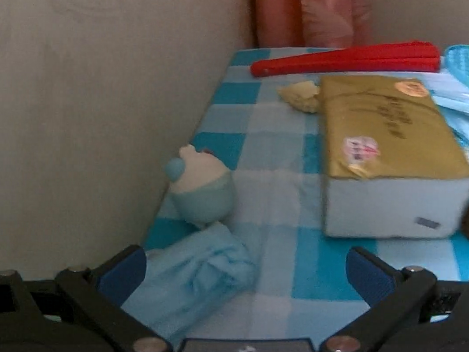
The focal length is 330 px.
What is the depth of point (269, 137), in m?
0.311
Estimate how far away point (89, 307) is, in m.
0.073
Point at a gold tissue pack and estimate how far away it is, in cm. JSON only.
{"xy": [387, 153], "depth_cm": 18.2}
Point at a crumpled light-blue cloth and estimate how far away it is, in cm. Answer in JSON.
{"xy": [197, 277], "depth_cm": 17.3}
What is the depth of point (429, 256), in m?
0.191
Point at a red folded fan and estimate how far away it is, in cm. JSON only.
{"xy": [343, 61], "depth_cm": 40.7}
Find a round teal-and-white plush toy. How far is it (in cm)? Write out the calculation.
Pixel: (202, 191)
Opposite edges: (168, 162), (230, 213)
Apparent size = √((230 − 168)² + (213 − 162)²) = 80 px
Actual size ≈ 5.5 cm
Distance from the camera = focal length × actual size ÷ apparent size = 330 × 5.5 ÷ 80 = 22.7 cm
